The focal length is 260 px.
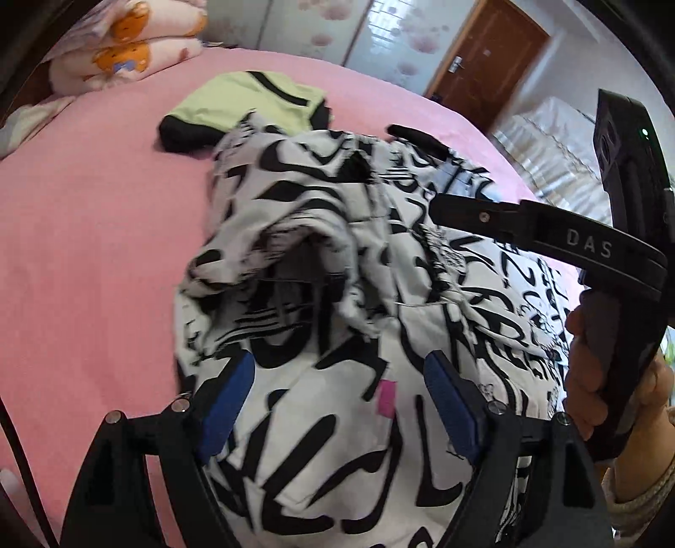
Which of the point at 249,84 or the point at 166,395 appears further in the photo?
the point at 249,84

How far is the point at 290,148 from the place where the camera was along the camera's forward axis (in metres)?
0.182

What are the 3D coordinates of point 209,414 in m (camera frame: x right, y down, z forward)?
(-0.041, 0.042, 0.069)

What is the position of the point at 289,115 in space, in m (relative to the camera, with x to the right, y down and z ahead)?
(-0.085, -0.305, 0.389)

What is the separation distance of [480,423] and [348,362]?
6.19 inches

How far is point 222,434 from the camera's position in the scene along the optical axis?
7.4cm

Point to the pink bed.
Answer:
(93, 236)

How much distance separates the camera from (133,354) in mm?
154

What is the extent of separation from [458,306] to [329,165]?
260 millimetres

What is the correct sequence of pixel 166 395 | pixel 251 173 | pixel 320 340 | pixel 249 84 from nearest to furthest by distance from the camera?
pixel 166 395 → pixel 251 173 → pixel 320 340 → pixel 249 84

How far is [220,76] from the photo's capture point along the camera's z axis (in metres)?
0.385

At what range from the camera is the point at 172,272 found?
206 mm

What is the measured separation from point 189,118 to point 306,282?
32.9 centimetres

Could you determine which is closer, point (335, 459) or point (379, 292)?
point (335, 459)

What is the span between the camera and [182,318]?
0.170 meters

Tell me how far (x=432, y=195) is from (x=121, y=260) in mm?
464

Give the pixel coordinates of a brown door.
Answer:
(485,55)

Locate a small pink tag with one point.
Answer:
(386, 398)

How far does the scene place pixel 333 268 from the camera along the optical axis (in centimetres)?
16.3

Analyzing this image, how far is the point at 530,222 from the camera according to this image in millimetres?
92
